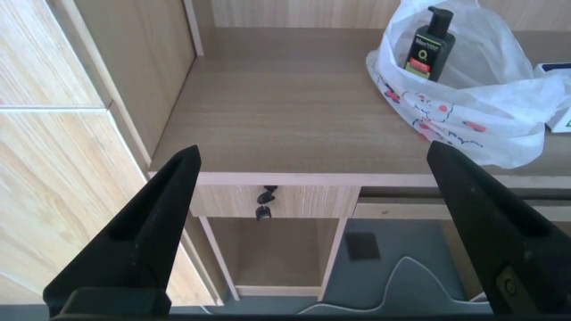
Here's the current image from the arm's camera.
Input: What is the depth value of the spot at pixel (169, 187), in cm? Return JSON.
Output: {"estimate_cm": 10.0}
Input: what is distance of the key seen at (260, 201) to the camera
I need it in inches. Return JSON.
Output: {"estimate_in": 18.2}
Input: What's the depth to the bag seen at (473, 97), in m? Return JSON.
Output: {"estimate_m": 0.392}
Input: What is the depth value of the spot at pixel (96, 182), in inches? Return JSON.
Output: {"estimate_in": 17.6}
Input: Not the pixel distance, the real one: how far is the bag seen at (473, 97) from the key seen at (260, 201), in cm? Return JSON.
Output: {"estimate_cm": 33.6}
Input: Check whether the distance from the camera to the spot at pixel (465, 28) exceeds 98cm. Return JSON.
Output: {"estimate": false}
